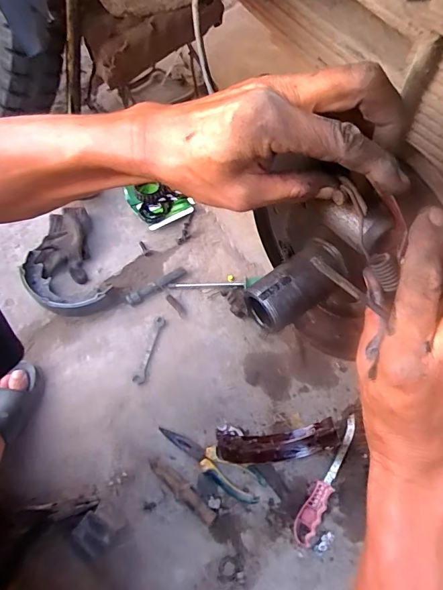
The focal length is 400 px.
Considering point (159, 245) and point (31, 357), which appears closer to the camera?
point (31, 357)

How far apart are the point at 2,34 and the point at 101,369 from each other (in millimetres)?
601

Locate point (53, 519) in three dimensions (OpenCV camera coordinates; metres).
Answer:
(-0.267, 0.357, 0.627)

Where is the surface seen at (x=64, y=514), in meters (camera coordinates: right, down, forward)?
(-0.250, 0.351, 0.631)

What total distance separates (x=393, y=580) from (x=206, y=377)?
51.7cm

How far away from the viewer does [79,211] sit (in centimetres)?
85.0

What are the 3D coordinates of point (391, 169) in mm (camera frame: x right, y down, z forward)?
(97, -71, 225)

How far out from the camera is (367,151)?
0.717ft

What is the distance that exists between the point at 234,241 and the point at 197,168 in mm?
593

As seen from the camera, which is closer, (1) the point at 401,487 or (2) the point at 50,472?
(1) the point at 401,487

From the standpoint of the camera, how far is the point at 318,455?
654 mm

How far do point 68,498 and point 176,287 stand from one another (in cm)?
41.1

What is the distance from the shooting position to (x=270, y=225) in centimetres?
42.8

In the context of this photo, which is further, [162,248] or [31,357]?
[162,248]

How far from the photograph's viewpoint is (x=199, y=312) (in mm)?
782

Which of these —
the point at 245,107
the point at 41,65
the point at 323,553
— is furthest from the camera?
the point at 41,65

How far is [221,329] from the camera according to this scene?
0.765 m

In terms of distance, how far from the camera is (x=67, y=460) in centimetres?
67.1

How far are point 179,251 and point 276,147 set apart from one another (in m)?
0.634

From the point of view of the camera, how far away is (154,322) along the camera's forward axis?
778 millimetres

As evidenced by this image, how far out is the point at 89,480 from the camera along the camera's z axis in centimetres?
65.9

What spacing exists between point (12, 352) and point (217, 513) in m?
0.403

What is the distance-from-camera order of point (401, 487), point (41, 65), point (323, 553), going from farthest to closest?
1. point (41, 65)
2. point (323, 553)
3. point (401, 487)
